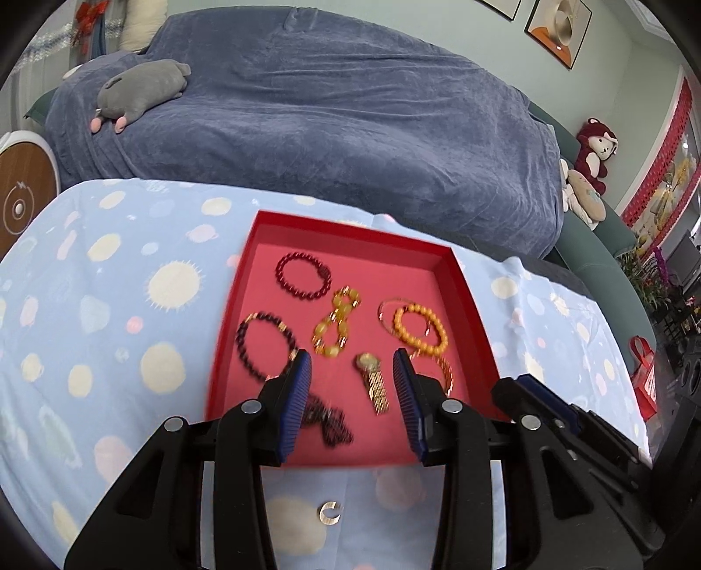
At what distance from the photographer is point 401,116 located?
3.077 ft

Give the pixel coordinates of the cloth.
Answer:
(109, 307)

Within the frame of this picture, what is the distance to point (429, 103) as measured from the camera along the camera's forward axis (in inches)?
37.45

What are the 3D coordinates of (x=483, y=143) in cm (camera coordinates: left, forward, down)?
(-61.5, 102.1, -65.7)

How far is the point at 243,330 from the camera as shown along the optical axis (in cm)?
22.9

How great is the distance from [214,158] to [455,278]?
2.404 ft

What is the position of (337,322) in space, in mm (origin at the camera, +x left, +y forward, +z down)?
(14, 268, 37)

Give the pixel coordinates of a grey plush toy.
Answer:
[140,89]

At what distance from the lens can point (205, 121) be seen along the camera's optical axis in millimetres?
640

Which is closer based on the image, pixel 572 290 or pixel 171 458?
pixel 171 458

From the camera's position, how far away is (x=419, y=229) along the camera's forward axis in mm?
437

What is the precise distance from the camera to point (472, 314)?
0.270 metres

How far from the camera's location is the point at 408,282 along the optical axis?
335 millimetres

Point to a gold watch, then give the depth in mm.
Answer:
[373,384], 226 mm

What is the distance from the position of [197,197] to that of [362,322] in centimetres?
29.9

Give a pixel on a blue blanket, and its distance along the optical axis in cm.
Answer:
[329, 109], 88.6 cm

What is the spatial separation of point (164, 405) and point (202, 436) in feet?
0.498

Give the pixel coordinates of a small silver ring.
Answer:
(329,512)

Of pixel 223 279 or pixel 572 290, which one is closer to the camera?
pixel 223 279

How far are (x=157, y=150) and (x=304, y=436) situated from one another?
0.875m

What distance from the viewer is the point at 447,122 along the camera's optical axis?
0.980m

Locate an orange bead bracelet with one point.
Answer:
(420, 329)
